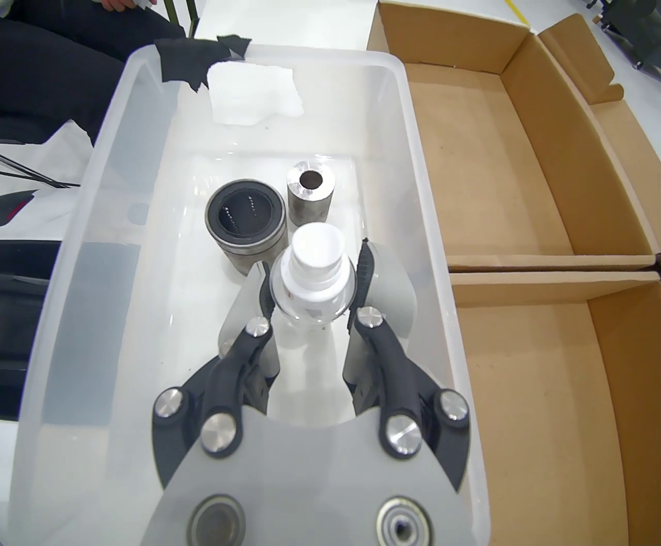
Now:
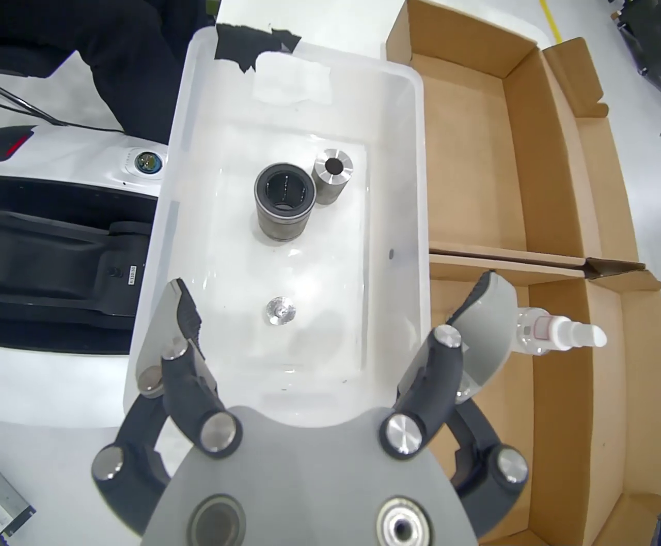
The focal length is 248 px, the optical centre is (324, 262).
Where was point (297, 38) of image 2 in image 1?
[247, 41]
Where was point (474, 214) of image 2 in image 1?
[499, 221]
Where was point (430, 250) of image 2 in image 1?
[453, 268]
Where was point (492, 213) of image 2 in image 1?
[521, 217]
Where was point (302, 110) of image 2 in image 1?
[273, 128]
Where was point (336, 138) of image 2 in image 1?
[318, 155]
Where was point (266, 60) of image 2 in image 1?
[218, 73]
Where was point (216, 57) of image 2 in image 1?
[163, 79]
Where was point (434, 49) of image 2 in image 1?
[417, 55]
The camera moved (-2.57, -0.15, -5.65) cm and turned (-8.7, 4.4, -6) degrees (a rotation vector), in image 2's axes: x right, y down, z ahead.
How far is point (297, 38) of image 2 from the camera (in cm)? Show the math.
Same point in image 1: (247, 41)
Lens distortion: too large to triangulate
Depth by eye ≈ 19.1 cm
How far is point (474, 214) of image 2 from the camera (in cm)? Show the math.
Same point in image 1: (499, 221)
Lens distortion: small
Without the rotation = (499, 221) rotated by (8.7, -4.4, 6) degrees = (482, 202)
Disparity in y = 202 - 214 = -12 px
Pixels from centre = 202 - 262 = -60 px
Depth = (focal length · move down - pixels from centre · move ahead) / disparity = (248 · (-0.15) - (-60) · (-5.65)) / (-12) = (-37.2 - 339) / (-12) = -376.2 / (-12) = 31.3 cm
